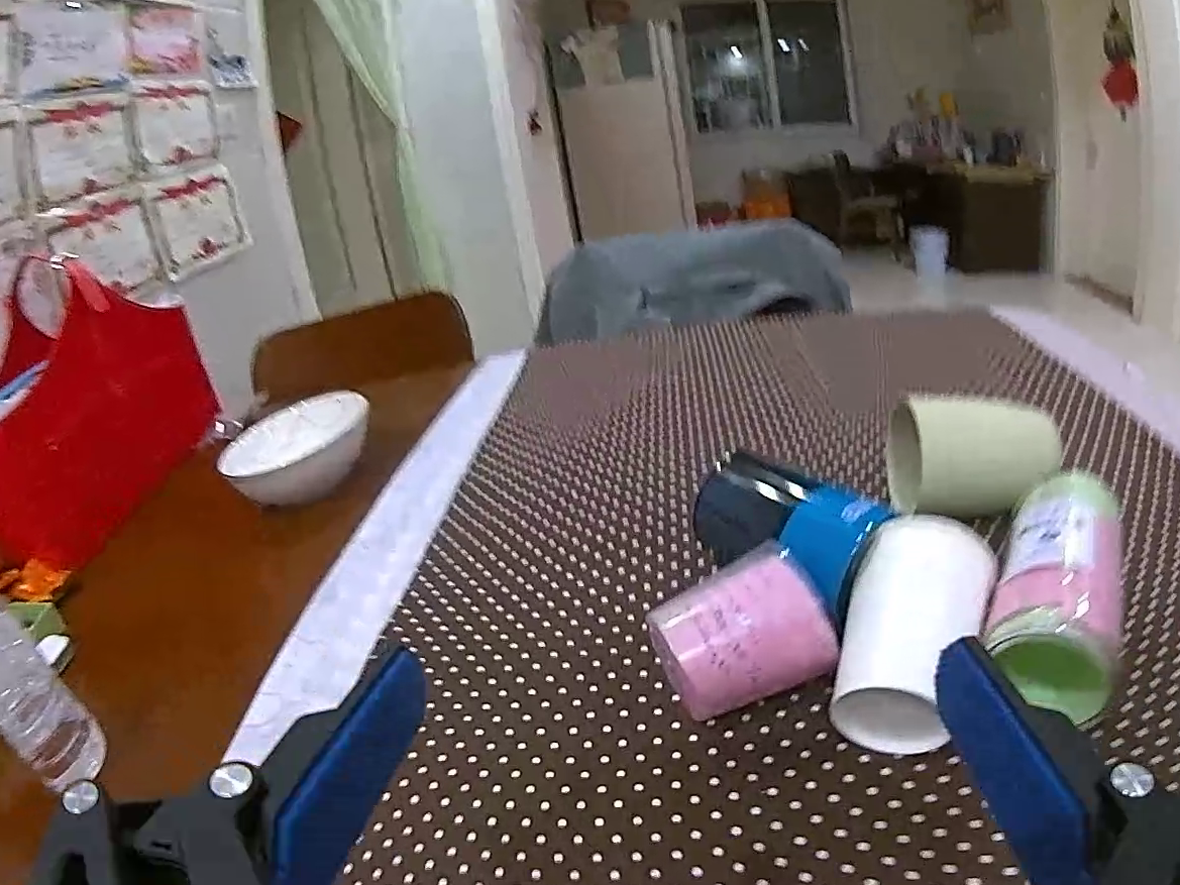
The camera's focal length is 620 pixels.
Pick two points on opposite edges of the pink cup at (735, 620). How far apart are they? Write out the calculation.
Physical size ≈ 5.9 cm
Endpoints: (718, 572), (764, 697)
Size in the image = √((764 − 718)² + (697 − 572)²) = 133 px
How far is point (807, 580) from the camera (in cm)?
26.1
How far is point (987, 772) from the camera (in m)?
0.084
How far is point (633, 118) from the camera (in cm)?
329.9
